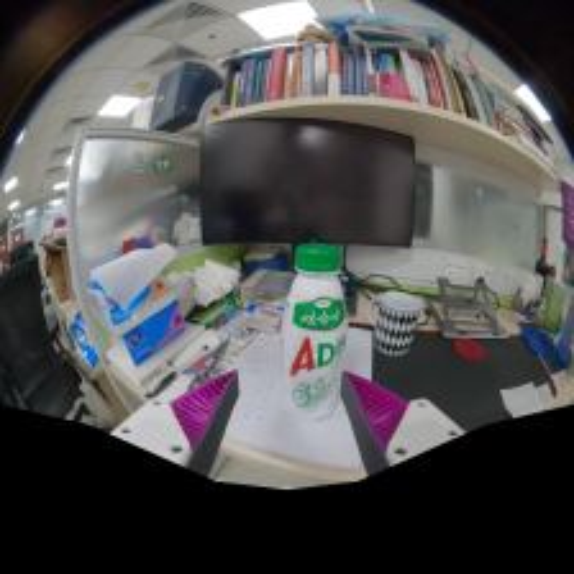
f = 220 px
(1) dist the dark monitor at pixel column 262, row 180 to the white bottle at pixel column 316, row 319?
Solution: 41.5 centimetres
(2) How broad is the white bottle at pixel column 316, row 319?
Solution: Probably around 5.6 centimetres.
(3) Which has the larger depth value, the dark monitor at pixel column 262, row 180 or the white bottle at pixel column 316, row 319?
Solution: The dark monitor is further away.
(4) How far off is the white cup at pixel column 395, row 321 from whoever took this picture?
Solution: Close to 33.7 centimetres.
